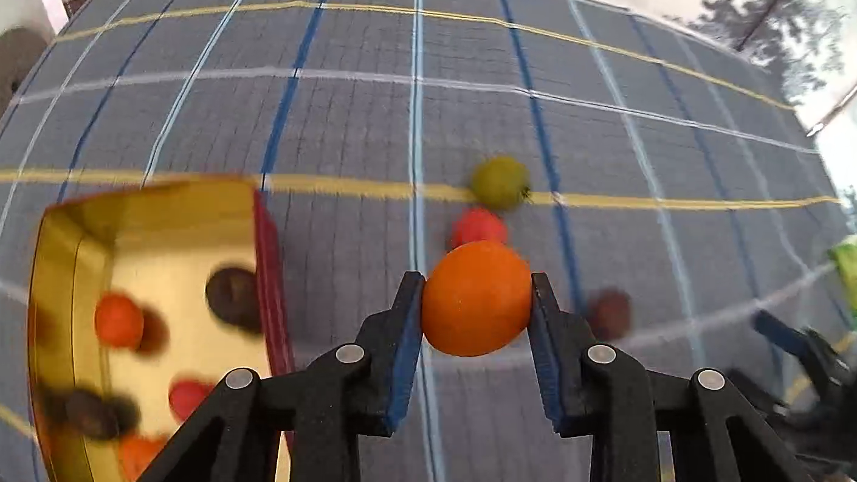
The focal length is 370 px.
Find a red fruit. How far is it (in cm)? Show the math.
Pixel: (478, 227)
Edge pixels: (452, 229), (504, 223)
Span in pixels = √((504 − 452)² + (229 − 223)²) = 52 px
Physical span ≈ 3.1 cm
Depth = focal length × physical span / span in pixels = 370 × 3.1 / 52 = 22.1 cm
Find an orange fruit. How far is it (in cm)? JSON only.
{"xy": [476, 298], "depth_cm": 10.4}
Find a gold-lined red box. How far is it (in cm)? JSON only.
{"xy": [168, 248], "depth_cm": 18.1}
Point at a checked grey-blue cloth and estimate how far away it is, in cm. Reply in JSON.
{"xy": [411, 66], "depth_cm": 31.8}
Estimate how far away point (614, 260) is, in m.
0.261
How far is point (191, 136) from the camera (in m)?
0.227
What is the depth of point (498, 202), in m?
0.239
